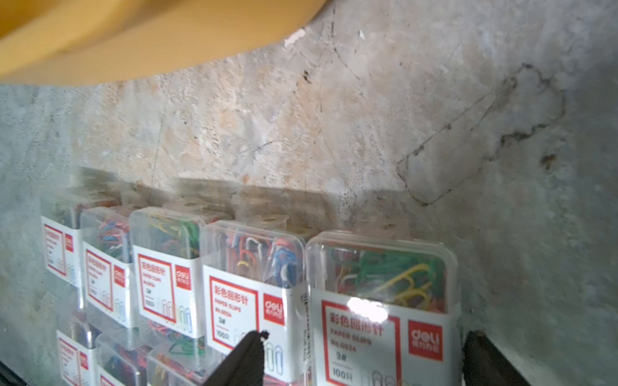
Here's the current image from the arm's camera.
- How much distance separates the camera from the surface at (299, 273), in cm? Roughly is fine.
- 12 centimeters
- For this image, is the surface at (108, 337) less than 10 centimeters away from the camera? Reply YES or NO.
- NO
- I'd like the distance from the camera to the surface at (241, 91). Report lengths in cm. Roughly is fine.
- 15 centimeters
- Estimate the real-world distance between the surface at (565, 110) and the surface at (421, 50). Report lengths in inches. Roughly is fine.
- 2 inches
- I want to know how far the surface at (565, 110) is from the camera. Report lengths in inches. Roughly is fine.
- 3 inches
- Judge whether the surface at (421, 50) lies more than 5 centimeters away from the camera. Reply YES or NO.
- YES
